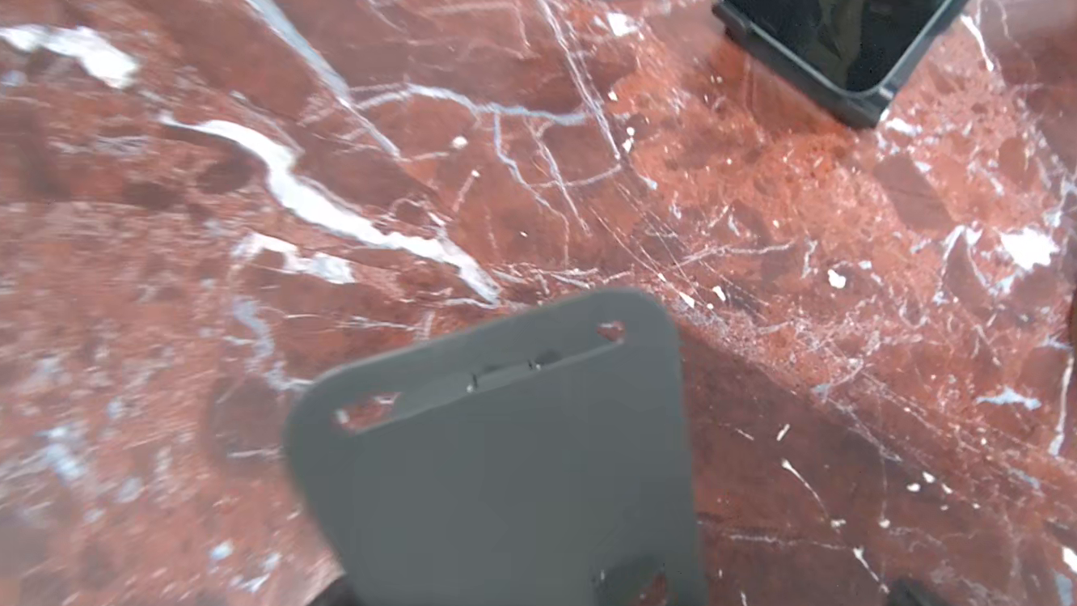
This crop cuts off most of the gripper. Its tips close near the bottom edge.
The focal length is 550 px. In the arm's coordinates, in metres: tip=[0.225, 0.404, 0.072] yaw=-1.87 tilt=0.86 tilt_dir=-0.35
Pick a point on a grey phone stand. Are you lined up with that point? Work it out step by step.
Grey phone stand: at (502, 512)
Where the gripper would land if lowered vertically: (611, 602)
Offset right in the image ~ -0.019 m
Offset up in the image ~ 0.013 m
Image right, in the arm's axes = (cos(yaw), sin(yaw)) = (cos(-1.87), sin(-1.87)) = (-0.295, -0.956)
Image up, in the arm's axes = (-sin(yaw), cos(yaw)) = (0.956, -0.295)
Move = offset right * image right + offset up * image up = -0.019 * (-0.295, -0.956) + 0.013 * (0.956, -0.295) = (0.018, 0.014) m
Target = tip + move = (0.225, 0.404) + (0.018, 0.014) = (0.243, 0.418) m
Distance to move = sqrt(0.018**2 + 0.014**2) = 0.023 m
Lined up (within 0.02 m)? 0.023 >= 0.02, so no
